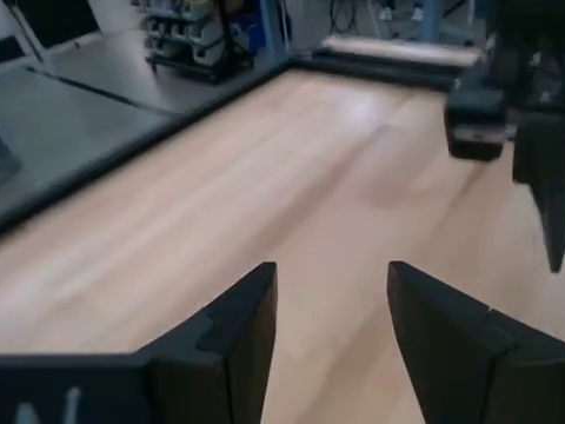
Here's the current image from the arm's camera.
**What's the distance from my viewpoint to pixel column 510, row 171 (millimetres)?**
391

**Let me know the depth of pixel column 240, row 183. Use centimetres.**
44.6

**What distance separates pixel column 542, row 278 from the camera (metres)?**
0.286

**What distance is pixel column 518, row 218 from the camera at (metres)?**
0.337

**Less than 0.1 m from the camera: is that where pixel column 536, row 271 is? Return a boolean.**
false

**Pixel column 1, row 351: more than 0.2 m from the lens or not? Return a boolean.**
true

